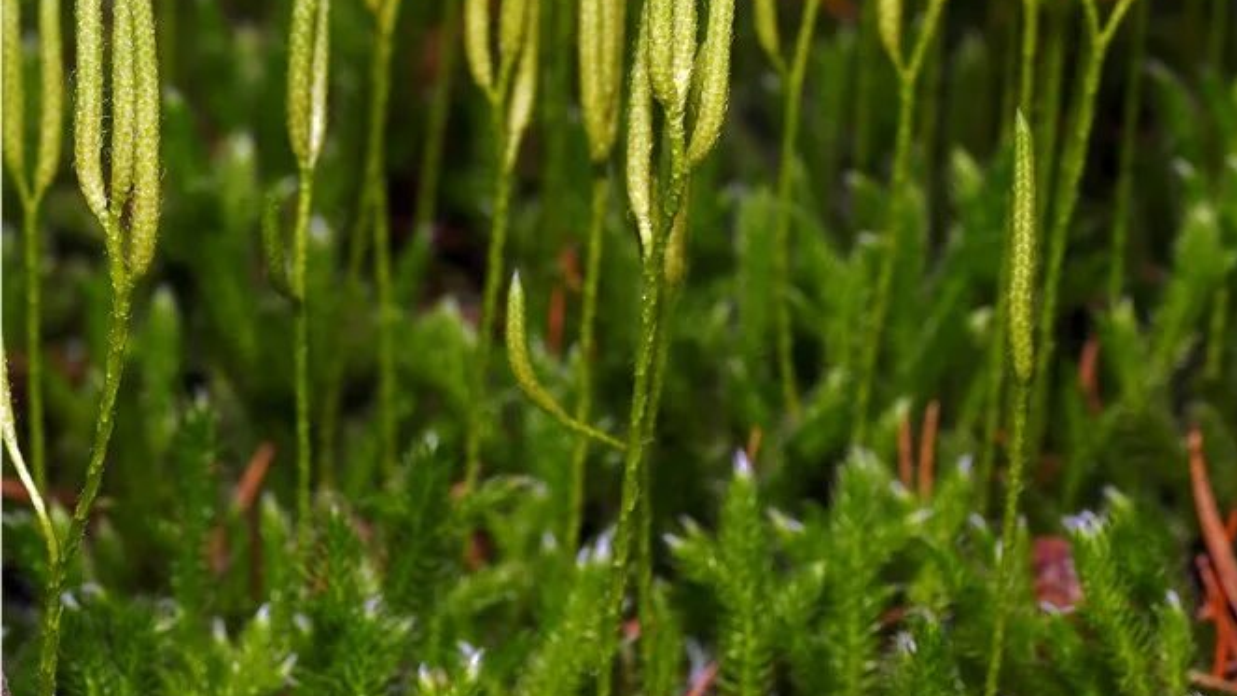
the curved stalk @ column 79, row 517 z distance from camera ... 14 inches
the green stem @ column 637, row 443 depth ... 15 inches
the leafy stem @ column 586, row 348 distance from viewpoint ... 16 inches
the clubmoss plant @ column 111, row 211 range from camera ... 14 inches
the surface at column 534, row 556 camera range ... 18 inches
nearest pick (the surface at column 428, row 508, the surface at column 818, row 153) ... the surface at column 428, row 508
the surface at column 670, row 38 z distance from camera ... 14 inches
